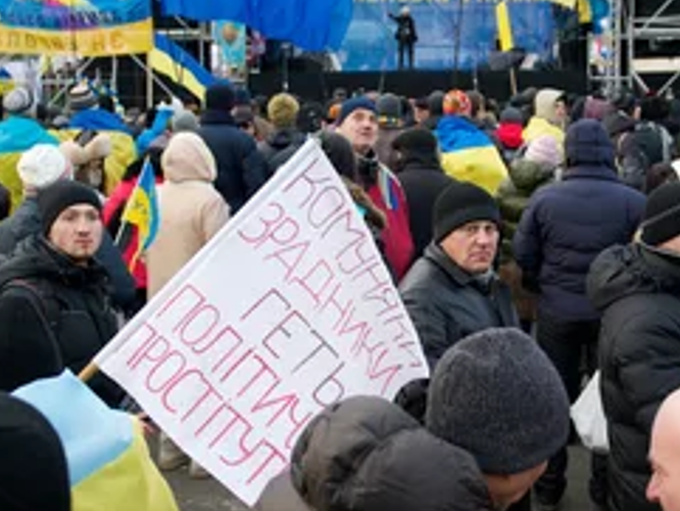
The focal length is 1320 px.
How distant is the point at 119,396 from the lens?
19.0 ft

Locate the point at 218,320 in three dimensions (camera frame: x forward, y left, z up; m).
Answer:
(3.14, 0.29, -0.15)

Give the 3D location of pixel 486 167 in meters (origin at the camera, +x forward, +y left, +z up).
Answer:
(7.69, -0.86, 0.51)

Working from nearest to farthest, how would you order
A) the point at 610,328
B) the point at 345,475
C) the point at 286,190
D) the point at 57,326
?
1. the point at 345,475
2. the point at 286,190
3. the point at 610,328
4. the point at 57,326

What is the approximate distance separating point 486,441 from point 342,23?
6.45 metres

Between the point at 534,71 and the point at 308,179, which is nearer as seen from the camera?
the point at 308,179

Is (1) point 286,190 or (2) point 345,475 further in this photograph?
(1) point 286,190

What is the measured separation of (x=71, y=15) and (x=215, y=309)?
379 inches

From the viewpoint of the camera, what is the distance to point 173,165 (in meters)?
6.62

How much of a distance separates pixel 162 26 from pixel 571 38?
22.4 feet

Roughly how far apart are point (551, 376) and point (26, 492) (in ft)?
3.47

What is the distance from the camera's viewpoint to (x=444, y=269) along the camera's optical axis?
4.85 meters

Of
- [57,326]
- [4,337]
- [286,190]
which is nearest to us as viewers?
[4,337]

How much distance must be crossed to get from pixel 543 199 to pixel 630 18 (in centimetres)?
1304

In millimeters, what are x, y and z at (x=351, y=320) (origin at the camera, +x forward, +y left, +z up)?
(3400, -30, -166)

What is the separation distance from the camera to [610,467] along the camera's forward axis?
406 centimetres

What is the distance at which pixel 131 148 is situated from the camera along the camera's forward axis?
9039mm

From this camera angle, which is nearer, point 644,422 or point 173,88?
point 644,422

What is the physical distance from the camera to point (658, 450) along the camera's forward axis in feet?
7.10

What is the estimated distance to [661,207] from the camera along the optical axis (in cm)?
404

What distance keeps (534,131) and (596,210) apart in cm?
247

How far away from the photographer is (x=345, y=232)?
11.3ft

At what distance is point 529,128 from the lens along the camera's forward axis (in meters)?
8.66
